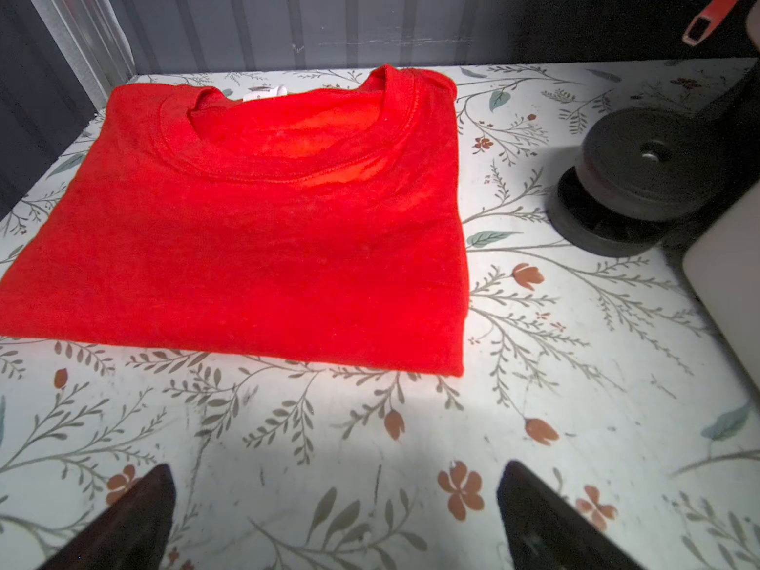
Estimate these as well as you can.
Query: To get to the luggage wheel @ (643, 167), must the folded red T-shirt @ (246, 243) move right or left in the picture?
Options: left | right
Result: right
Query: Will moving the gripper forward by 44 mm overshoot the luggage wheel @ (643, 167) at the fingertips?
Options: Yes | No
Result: No
